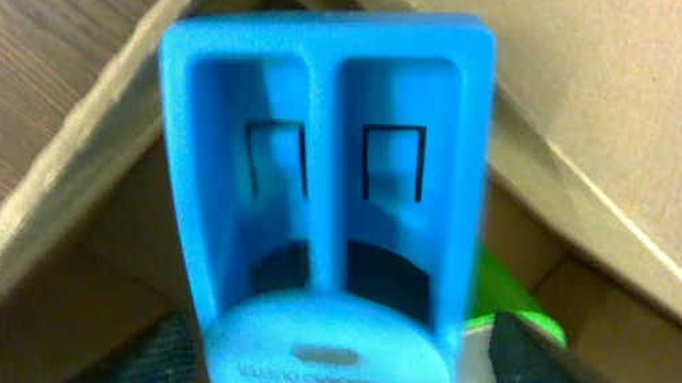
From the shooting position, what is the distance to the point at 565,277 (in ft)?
0.705

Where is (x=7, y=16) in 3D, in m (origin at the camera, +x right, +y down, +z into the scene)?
(-0.119, -0.062, 0.152)

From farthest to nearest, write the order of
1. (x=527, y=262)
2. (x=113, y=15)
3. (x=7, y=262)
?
(x=527, y=262)
(x=7, y=262)
(x=113, y=15)

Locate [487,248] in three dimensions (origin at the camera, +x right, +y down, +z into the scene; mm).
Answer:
(69, 27, 207)

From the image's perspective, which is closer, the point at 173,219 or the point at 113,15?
the point at 113,15

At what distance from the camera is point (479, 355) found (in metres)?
0.133

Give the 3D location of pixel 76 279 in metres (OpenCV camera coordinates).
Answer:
(-0.111, 0.037, 0.184)

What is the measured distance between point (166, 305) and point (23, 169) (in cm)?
7.9

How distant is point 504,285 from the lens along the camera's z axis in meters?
0.153

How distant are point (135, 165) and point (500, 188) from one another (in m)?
0.157

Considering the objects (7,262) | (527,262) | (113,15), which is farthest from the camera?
(527,262)

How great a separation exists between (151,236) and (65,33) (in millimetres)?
84

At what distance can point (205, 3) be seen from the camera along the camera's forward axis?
16.0 centimetres

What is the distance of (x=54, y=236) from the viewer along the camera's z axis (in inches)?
6.99

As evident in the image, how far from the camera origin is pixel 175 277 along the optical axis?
190mm

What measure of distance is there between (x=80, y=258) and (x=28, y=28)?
9.0 centimetres

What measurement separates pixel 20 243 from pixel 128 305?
4.9 cm

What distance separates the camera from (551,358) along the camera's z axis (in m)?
0.071

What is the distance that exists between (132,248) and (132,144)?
0.144 feet

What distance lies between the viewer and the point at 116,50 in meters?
0.161

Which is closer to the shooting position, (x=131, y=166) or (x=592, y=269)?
(x=131, y=166)

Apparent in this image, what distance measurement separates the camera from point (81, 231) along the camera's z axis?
0.178 meters
